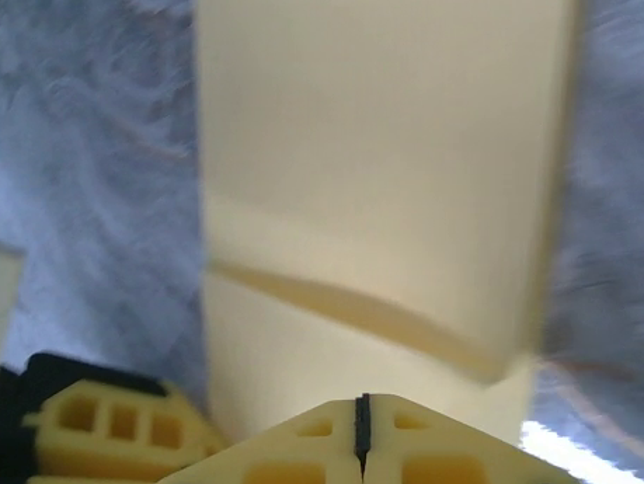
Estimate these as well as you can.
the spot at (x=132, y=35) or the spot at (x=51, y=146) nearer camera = the spot at (x=132, y=35)
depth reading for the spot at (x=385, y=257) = 13 cm
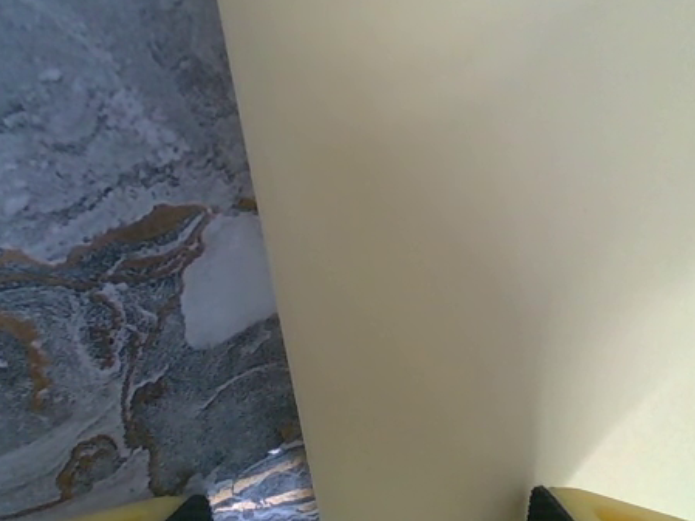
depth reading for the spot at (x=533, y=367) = 10 cm
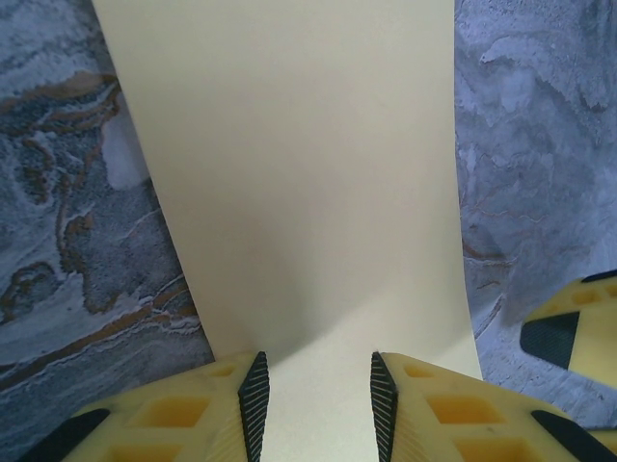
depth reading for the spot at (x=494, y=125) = 14 cm
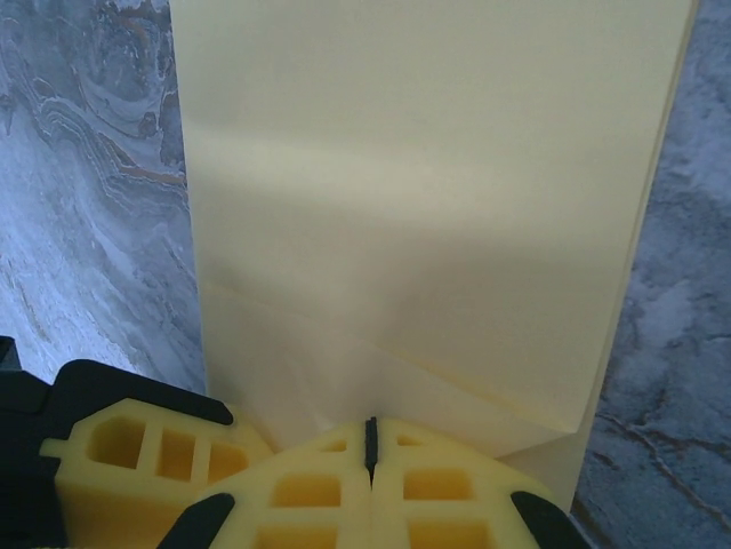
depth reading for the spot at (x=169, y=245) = 13 cm
